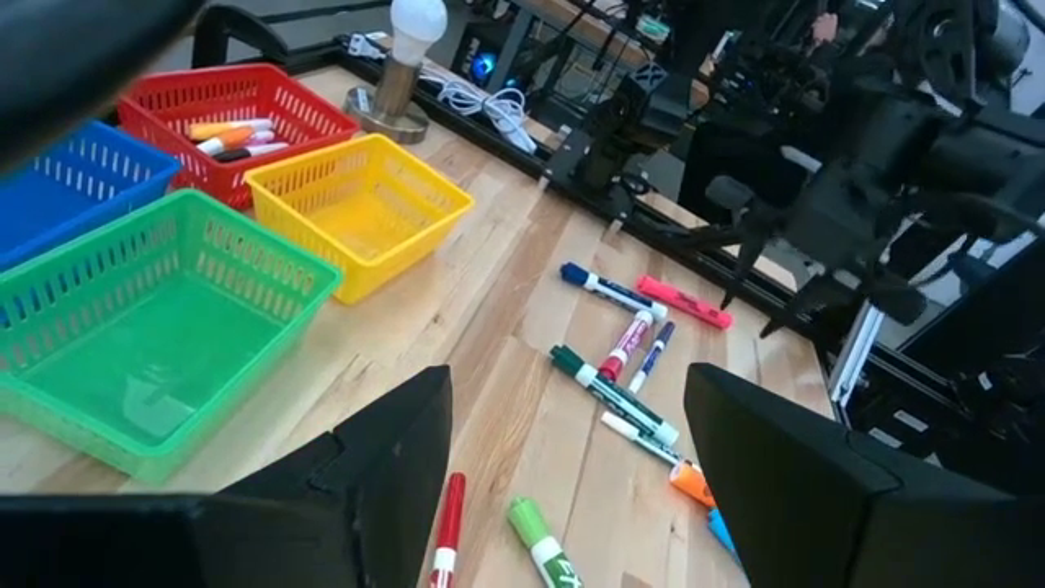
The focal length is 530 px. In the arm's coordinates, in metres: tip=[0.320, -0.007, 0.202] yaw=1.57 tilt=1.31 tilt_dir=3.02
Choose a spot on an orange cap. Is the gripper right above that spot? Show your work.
Orange cap: pixel (688, 479)
Spot straight below the gripper: below the image
Offset right in the image ≈ 0.206 m
Offset up in the image ≈ 0.163 m
Image right, in the arm's axes = (cos(yaw), sin(yaw)) = (cos(1.57), sin(1.57)) = (0.001, 1.000)
Image up, in the arm's axes = (-sin(yaw), cos(yaw)) = (-1.000, 0.001)
Move = offset right · image right + offset up · image up = 0.206 · (0.001, 1.000) + 0.163 · (-1.000, 0.001) = (-0.163, 0.206) m
New position = tip + move = (0.320, -0.007) + (-0.163, 0.206) = (0.157, 0.199) m
Length of the move = √((-0.163)² + 0.206²) = 0.263 m
Lined up (within 0.02 m)? 0.263 ≥ 0.02, so no
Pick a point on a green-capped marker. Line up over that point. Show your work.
Green-capped marker: pixel (539, 541)
Spot straight below the gripper: below the image
Offset right in the image ≈ 0.080 m
Offset up in the image ≈ 0.086 m
Image right, in the arm's axes = (cos(yaw), sin(yaw)) = (cos(1.57), sin(1.57)) = (0.001, 1.000)
Image up, in the arm's axes = (-sin(yaw), cos(yaw)) = (-1.000, 0.001)
Move = offset right · image right + offset up · image up = 0.080 · (0.001, 1.000) + 0.086 · (-1.000, 0.001) = (-0.086, 0.080) m
New position = tip + move = (0.320, -0.007) + (-0.086, 0.080) = (0.234, 0.073) m
Length of the move = √((-0.086)² + 0.080²) = 0.117 m
Already lined up (within 0.02 m)? 0.117 ≥ 0.02, so no
